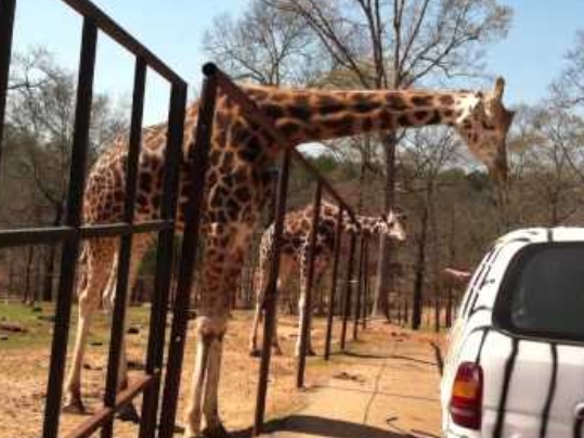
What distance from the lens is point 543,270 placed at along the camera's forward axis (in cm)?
425

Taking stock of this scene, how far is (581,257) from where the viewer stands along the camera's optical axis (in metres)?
4.31

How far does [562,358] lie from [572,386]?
0.12 metres

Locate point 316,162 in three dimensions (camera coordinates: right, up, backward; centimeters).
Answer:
(94, 214, -3533)

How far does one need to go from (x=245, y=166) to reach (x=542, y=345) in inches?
136

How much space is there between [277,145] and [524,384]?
11.9 ft

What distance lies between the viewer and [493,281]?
14.1 feet

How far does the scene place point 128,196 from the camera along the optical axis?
3.99 m

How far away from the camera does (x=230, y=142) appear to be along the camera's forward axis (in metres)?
7.06

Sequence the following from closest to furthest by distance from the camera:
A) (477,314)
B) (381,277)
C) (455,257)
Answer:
(477,314) < (381,277) < (455,257)

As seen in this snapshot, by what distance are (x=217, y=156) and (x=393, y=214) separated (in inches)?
403

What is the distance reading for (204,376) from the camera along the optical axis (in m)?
6.49

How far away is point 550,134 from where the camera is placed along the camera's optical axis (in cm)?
3843

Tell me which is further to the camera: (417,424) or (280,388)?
(280,388)

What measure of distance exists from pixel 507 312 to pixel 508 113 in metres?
4.81

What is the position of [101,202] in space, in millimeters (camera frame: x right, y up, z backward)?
(-1484, 131, -7278)

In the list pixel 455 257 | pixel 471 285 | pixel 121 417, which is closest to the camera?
pixel 471 285

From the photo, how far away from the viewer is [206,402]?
257 inches

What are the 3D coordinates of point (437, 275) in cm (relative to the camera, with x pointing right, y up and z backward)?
(496, -194, -3210)

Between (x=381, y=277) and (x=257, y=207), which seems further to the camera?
(x=381, y=277)

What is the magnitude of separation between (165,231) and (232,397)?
413 centimetres

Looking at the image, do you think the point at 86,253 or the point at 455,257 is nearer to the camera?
the point at 86,253

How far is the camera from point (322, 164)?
3718 centimetres
